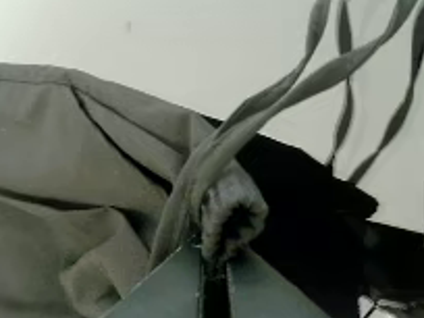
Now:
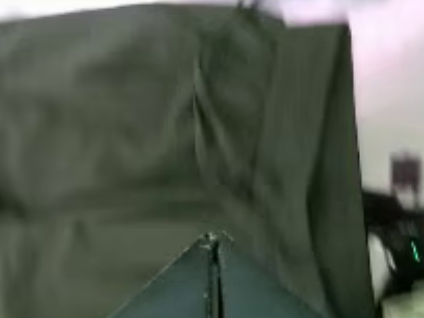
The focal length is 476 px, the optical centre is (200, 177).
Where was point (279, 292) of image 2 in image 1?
on the gripper
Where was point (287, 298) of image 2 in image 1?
on the gripper
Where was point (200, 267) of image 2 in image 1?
on the gripper
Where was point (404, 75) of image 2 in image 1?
out of view
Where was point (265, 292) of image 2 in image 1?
on the gripper
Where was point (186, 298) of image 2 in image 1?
on the gripper
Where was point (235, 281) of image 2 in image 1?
on the gripper
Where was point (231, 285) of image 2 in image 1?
on the gripper
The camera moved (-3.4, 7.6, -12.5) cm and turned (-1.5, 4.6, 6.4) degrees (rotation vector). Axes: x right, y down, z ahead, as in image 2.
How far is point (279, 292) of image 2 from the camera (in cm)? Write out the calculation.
Match in image 1: it moves with the camera, so can't triangulate
Estimated depth ≈ 14.2 cm
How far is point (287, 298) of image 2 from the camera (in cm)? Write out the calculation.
Match in image 1: it moves with the camera, so can't triangulate
Estimated depth ≈ 13.7 cm
